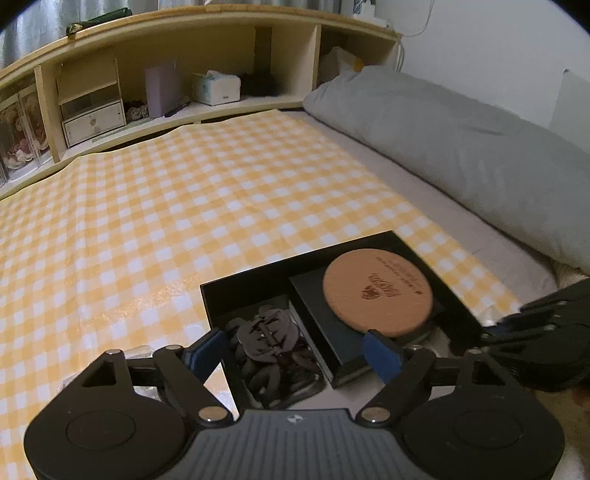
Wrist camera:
- Checking: how far is the point at 381,284 from my camera right now in cm?
= 22.9
- Depth reading at the point at 506,244 in cm?
= 39.0
- What depth does the camera see the point at 146,292 at in cm?
= 27.6
- When you look at this photo, can you tell me which of the two, the point at 356,220 or the point at 356,162, is positioned farther away from the camera that took it?
= point at 356,162
- How much is the distance from the point at 346,146 to the point at 356,162 in cm?
= 7.5
- Tell me the distance from the viewpoint to the point at 246,349. (Unit: cm)
= 19.3
- Has the point at 346,146 got more than 100 cm of space between it and the camera? (yes/no)
= No.
- Let me check the distance from the point at 356,220 to the point at 246,349. (Unit: cm)
= 25.8
